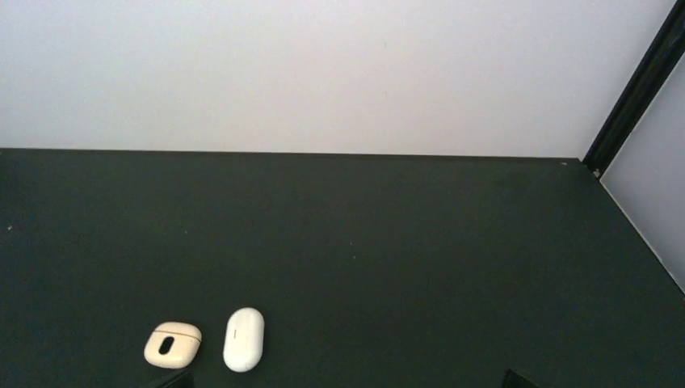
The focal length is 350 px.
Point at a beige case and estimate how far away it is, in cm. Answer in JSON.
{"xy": [174, 357], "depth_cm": 35.0}
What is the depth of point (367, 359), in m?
0.370
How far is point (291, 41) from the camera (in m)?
0.513
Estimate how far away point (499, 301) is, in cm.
41.7
